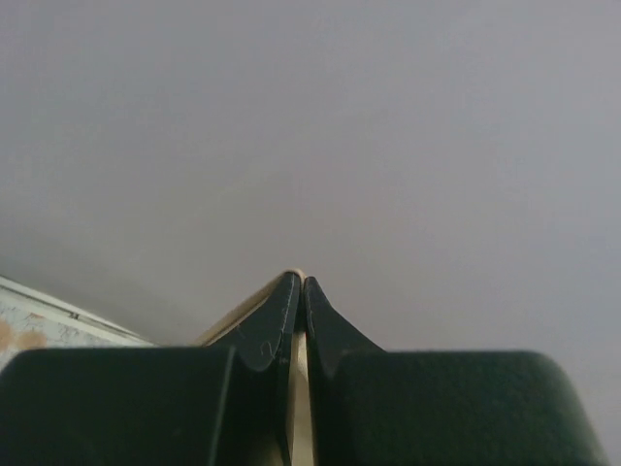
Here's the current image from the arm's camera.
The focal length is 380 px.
Between point (481, 38) and point (575, 247), how far is it in cm? Format: JSON
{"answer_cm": 29}

Between point (267, 273) and point (165, 124), how far is it in cm? Format: JSON
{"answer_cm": 21}

Between point (123, 115) and point (224, 120), how far is it in cm? Format: JSON
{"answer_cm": 7}

Which has the larger depth value, point (165, 124) or point (575, 247)? Format: JSON
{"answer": "point (575, 247)"}

